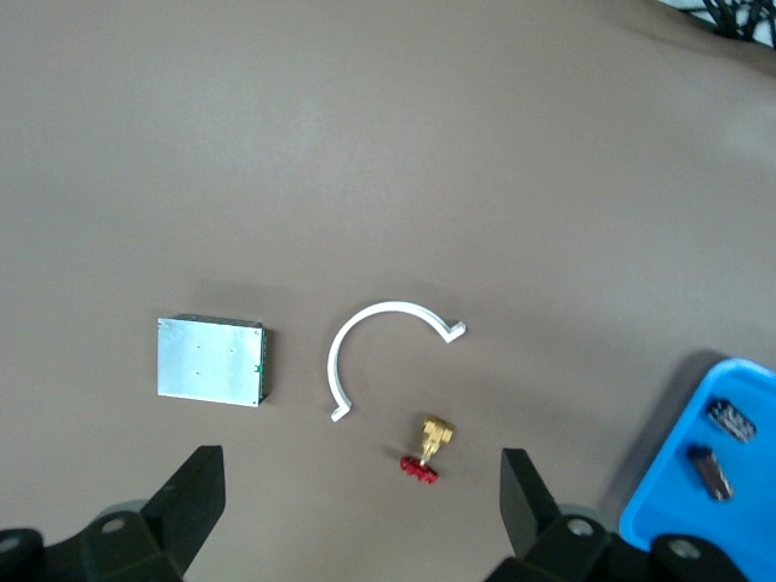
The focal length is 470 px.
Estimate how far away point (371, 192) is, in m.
0.565
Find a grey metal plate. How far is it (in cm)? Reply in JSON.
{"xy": [211, 358], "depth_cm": 56.8}
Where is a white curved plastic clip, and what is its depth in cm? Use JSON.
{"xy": [454, 332], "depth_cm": 55.6}
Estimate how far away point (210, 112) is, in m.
0.564
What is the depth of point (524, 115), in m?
0.540
